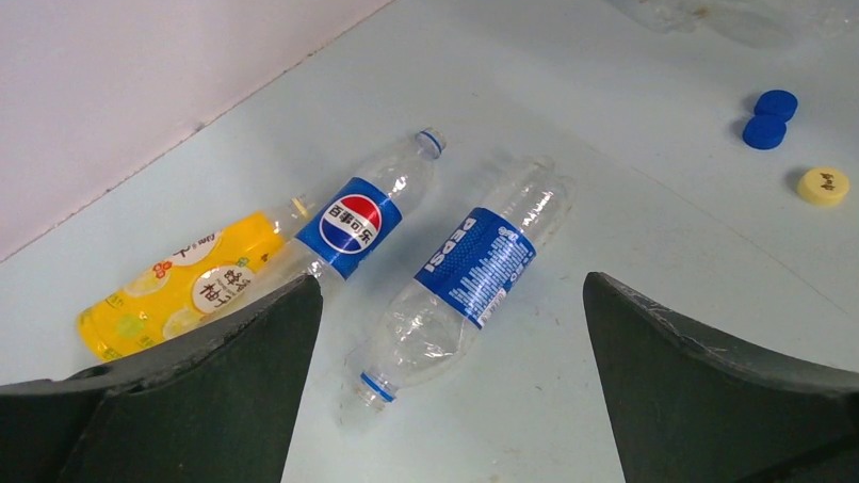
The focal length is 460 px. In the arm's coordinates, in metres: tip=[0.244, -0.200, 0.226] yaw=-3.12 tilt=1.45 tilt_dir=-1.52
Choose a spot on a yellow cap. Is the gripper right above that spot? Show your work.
Yellow cap: at (823, 187)
Spot straight below the gripper: (522, 410)
Error right in the picture ≈ 0.243 m
Error up in the picture ≈ 0.147 m
Picture right, in the arm's axes = (cos(yaw), sin(yaw)) = (cos(-3.12), sin(-3.12)) = (-1.000, -0.022)
Picture up, in the arm's axes = (-sin(yaw), cos(yaw)) = (0.022, -1.000)
Move = error right × picture right + error up × picture up = 0.243 × (-1.000, -0.022) + 0.147 × (0.022, -1.000) = (-0.240, -0.152) m
Target = tip + move = (0.244, -0.200) + (-0.240, -0.152) = (0.004, -0.352) m
Length of the move = √((-0.240)² + (-0.152)²) = 0.284 m
Lined up (within 0.02 m)? 0.284 ≥ 0.02, so no
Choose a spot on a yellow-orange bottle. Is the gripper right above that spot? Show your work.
Yellow-orange bottle: at (180, 293)
Spot straight below the gripper: (522, 410)
Error right in the picture ≈ -0.272 m
Error up in the picture ≈ 0.093 m
Picture right, in the arm's axes = (cos(yaw), sin(yaw)) = (cos(-3.12), sin(-3.12)) = (-1.000, -0.022)
Picture up, in the arm's axes = (-sin(yaw), cos(yaw)) = (0.022, -1.000)
Move = error right × picture right + error up × picture up = -0.272 × (-1.000, -0.022) + 0.093 × (0.022, -1.000) = (0.274, -0.087) m
Target = tip + move = (0.244, -0.200) + (0.274, -0.087) = (0.518, -0.287) m
Length of the move = √(0.274² + (-0.087)²) = 0.287 m
Lined up (within 0.02 m)? 0.287 ≥ 0.02, so no
